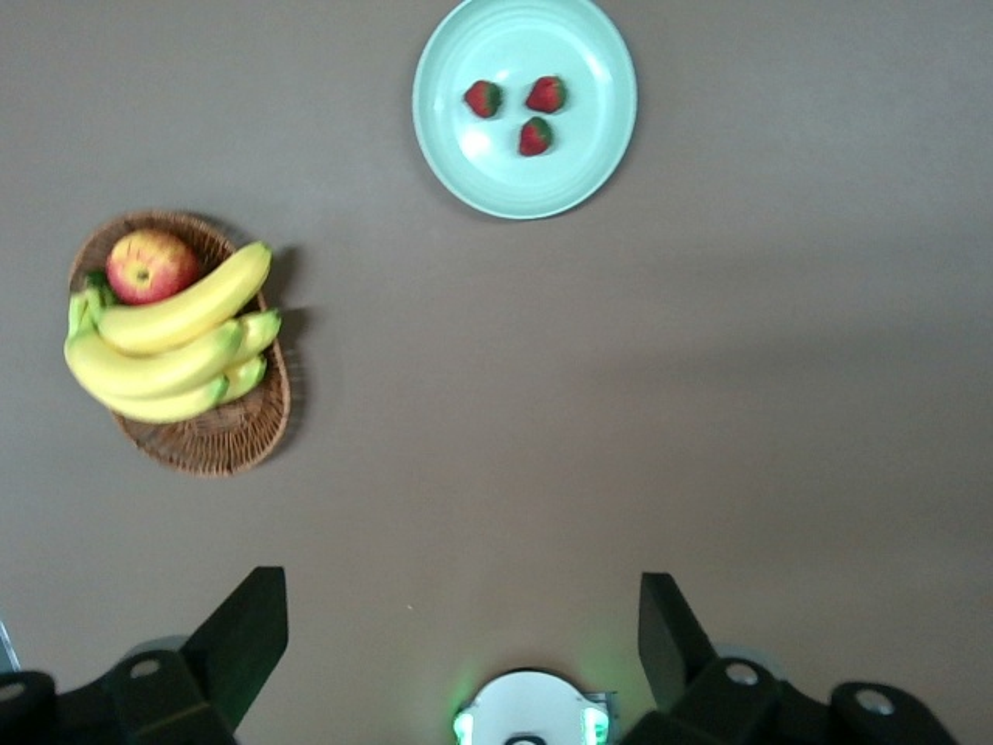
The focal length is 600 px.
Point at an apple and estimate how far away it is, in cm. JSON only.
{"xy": [149, 264], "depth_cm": 54.5}
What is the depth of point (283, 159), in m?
0.583
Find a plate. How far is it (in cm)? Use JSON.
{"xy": [508, 42], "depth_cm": 54.1}
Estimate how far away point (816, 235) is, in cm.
57.8
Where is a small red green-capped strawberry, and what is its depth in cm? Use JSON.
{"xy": [484, 97], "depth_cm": 52.9}
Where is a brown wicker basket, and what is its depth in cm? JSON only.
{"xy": [225, 441], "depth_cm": 65.3}
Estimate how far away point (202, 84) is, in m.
0.568
